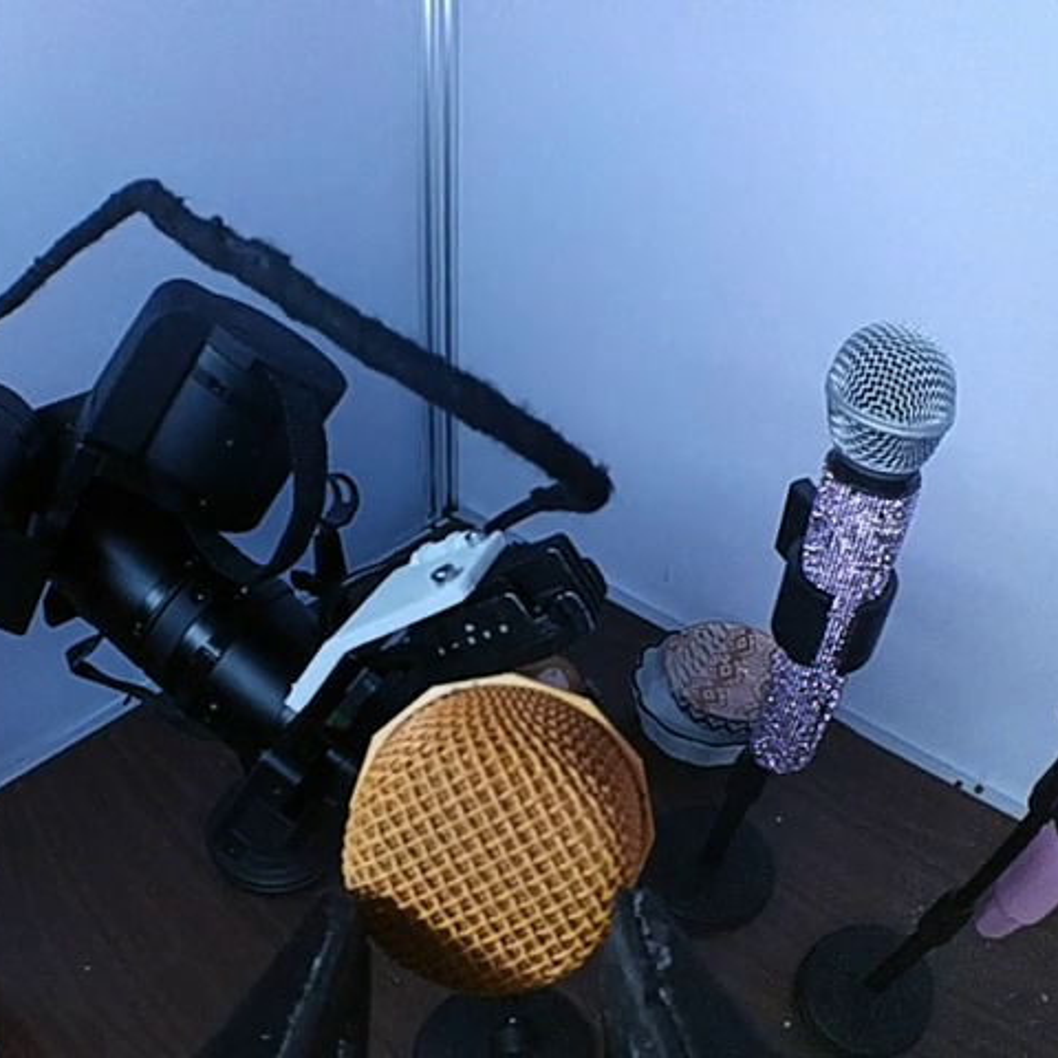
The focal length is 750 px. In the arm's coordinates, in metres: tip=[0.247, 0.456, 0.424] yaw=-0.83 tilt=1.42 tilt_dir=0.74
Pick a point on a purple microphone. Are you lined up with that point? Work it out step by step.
Purple microphone: pixel (891, 384)
Spot straight below the gripper: (486, 924)
Error right in the image ≈ 0.140 m
Error up in the image ≈ 0.165 m
Image right, in the arm's axes = (cos(yaw), sin(yaw)) = (cos(-0.83), sin(-0.83)) = (0.675, -0.738)
Image up, in the arm's axes = (-sin(yaw), cos(yaw)) = (0.738, 0.675)
Move = error right · image right + error up · image up = 0.140 · (0.675, -0.738) + 0.165 · (0.738, 0.675) = (0.216, 0.008) m
Target = tip + move = (0.247, 0.456) + (0.216, 0.008) = (0.463, 0.464) m
Length of the move = √(0.216² + 0.008²) = 0.216 m
Lined up (within 0.02 m)? 0.216 ≥ 0.02, so no
